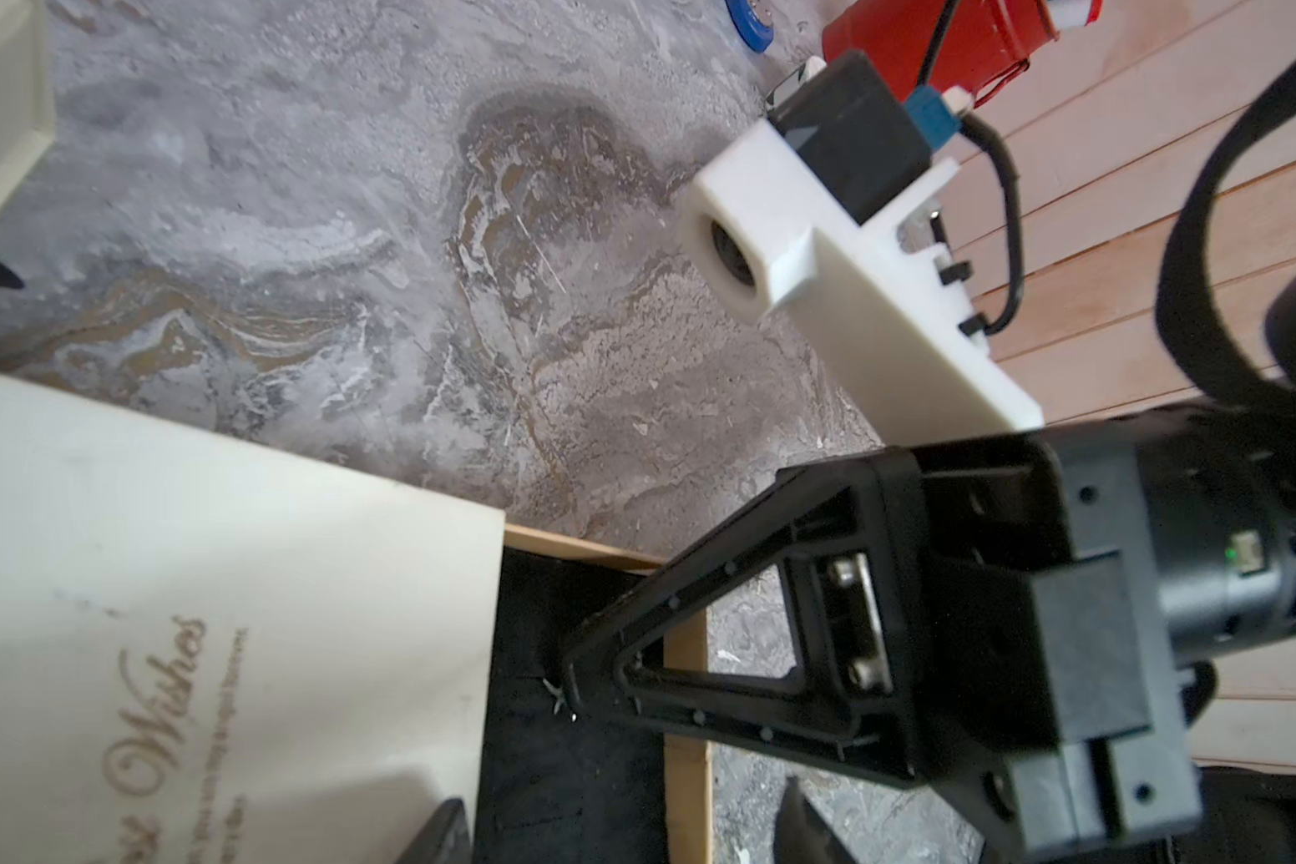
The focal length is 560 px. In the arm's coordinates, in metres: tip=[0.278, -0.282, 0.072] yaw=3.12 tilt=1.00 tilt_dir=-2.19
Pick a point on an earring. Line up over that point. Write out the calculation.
Earring: pixel (554, 692)
Going straight down, the gripper lands at: (510, 788)
Gap right in the picture: about 0.011 m
Gap up in the picture: about 0.018 m
Picture right, in the arm's axes = (cos(yaw), sin(yaw)) = (cos(3.12), sin(3.12)) = (-1.000, 0.022)
Picture up, in the arm's axes = (-sin(yaw), cos(yaw)) = (-0.022, -1.000)
Move = gap right * picture right + gap up * picture up = 0.011 * (-1.000, 0.022) + 0.018 * (-0.022, -1.000) = (-0.011, -0.018) m
New position = tip + move = (0.278, -0.282) + (-0.011, -0.018) = (0.267, -0.300) m
Distance to move = sqrt((-0.011)^2 + (-0.018)^2) = 0.021 m
Lined up before moving (within 0.02 m)? 0.021 >= 0.02, so no
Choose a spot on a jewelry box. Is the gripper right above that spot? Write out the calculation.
Jewelry box: pixel (183, 524)
Going straight down, the gripper lands at: (510, 788)
Gap right in the picture: about -0.066 m
Gap up in the picture: about 0.040 m
Picture right, in the arm's axes = (cos(yaw), sin(yaw)) = (cos(3.12), sin(3.12)) = (-1.000, 0.022)
Picture up, in the arm's axes = (-sin(yaw), cos(yaw)) = (-0.022, -1.000)
Move = gap right * picture right + gap up * picture up = -0.066 * (-1.000, 0.022) + 0.040 * (-0.022, -1.000) = (0.065, -0.041) m
New position = tip + move = (0.278, -0.282) + (0.065, -0.041) = (0.343, -0.323) m
Distance to move = sqrt(0.065^2 + (-0.041)^2) = 0.077 m
Lined up (within 0.02 m)? 0.077 >= 0.02, so no
